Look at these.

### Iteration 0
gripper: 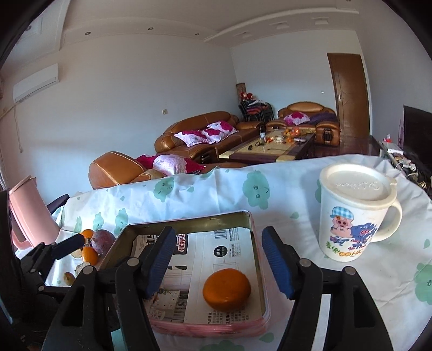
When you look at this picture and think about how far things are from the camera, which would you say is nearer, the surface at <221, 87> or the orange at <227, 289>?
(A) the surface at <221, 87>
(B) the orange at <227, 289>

(B)

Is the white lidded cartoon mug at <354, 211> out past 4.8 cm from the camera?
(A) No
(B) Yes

(B)

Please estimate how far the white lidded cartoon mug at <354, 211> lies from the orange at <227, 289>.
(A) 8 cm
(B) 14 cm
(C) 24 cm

(B)

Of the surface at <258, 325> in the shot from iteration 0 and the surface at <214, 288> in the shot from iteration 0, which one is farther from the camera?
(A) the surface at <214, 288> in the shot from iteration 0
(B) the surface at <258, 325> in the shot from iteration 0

(A)


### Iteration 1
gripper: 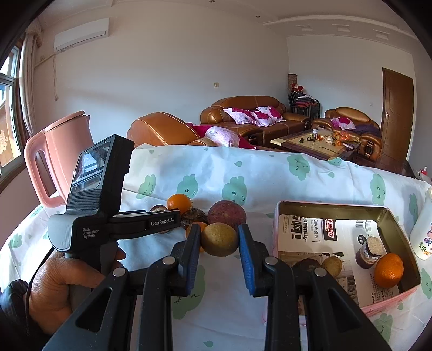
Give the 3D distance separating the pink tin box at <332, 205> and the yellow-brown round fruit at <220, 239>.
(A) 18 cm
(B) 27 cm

(A)

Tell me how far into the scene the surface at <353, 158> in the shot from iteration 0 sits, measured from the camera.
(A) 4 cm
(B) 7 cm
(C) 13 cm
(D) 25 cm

(D)

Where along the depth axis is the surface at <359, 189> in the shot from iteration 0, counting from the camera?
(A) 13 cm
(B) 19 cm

(A)


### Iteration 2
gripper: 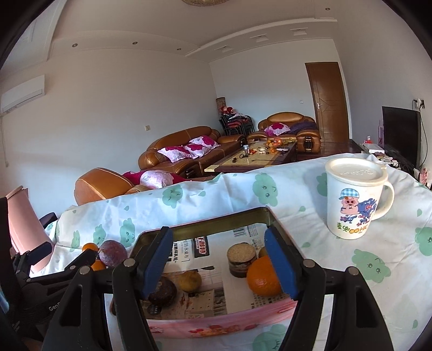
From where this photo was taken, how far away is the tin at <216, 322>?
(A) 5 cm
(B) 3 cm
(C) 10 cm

(C)

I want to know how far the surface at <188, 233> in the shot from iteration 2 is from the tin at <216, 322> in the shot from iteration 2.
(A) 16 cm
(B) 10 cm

(A)

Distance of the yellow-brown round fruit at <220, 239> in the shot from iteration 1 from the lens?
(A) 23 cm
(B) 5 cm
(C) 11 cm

(C)


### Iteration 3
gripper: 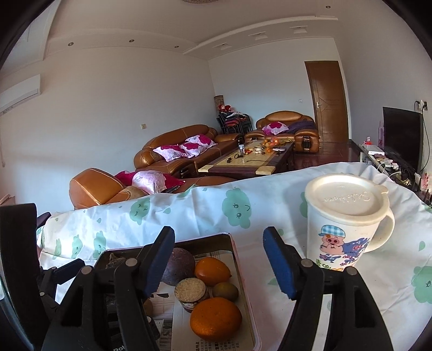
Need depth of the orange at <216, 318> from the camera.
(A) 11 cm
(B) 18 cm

(A)

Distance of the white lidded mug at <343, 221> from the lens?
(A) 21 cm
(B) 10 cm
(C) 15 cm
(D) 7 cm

(B)

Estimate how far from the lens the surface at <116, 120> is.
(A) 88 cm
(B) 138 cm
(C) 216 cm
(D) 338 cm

(C)

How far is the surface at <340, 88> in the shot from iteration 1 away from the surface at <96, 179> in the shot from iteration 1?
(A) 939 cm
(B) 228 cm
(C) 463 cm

(C)


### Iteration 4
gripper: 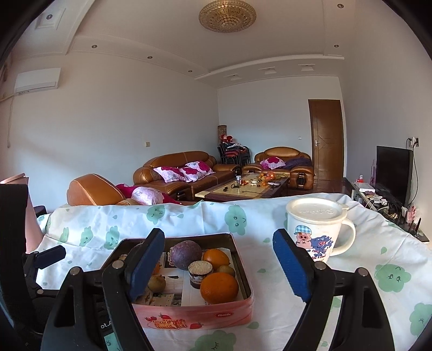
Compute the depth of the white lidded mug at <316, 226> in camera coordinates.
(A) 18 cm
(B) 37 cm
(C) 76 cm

(A)

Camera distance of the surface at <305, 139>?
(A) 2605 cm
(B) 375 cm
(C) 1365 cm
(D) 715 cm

(B)

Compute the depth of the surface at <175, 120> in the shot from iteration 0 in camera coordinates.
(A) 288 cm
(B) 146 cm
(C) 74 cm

(A)

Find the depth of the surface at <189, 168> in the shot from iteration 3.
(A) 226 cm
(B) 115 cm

(A)

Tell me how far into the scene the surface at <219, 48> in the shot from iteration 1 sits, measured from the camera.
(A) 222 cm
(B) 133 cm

(A)

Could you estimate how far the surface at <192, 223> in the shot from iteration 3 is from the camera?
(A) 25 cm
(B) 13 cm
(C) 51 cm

(A)

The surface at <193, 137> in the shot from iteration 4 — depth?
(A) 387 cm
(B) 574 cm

(A)

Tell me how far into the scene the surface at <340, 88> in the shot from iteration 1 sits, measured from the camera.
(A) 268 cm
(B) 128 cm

(A)

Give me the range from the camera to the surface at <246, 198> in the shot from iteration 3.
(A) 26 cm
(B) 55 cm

(A)

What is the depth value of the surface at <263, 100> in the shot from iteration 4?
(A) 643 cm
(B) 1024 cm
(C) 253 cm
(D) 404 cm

(D)

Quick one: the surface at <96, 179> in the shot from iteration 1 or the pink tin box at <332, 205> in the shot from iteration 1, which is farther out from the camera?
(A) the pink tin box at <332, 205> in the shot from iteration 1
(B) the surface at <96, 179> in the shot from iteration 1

(A)

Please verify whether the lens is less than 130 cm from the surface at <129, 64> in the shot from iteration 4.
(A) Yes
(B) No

(B)

